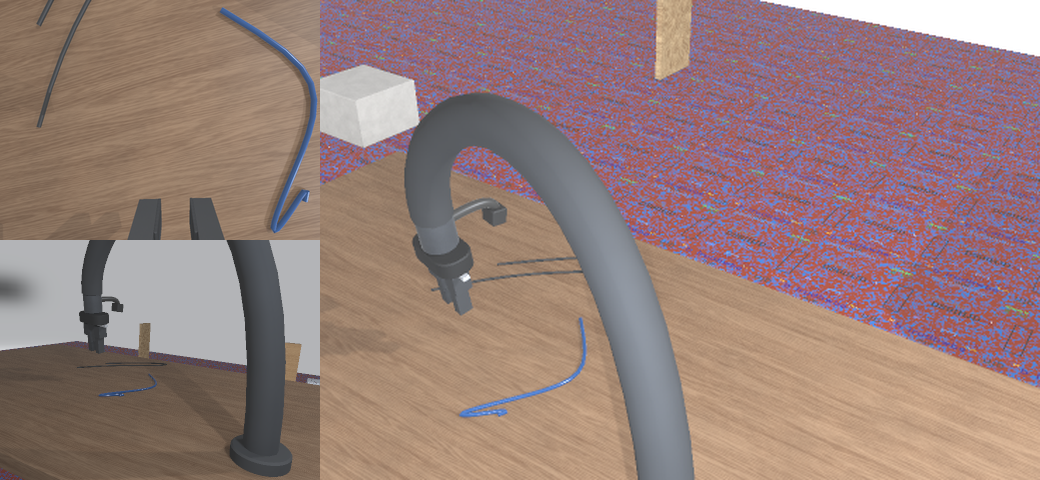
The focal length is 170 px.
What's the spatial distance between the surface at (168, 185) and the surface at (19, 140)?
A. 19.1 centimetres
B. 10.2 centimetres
A. 19.1 centimetres
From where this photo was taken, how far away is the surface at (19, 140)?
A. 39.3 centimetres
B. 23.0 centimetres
B. 23.0 centimetres
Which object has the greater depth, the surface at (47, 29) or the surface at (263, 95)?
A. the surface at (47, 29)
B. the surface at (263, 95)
A. the surface at (47, 29)
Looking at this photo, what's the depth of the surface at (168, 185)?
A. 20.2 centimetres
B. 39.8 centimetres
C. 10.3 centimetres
A. 20.2 centimetres
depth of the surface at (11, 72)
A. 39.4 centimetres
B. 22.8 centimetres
B. 22.8 centimetres
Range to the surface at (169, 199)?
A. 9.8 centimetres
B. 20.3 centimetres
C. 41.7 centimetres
B. 20.3 centimetres
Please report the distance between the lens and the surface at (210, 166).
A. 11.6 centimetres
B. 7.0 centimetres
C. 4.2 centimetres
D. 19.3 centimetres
D. 19.3 centimetres
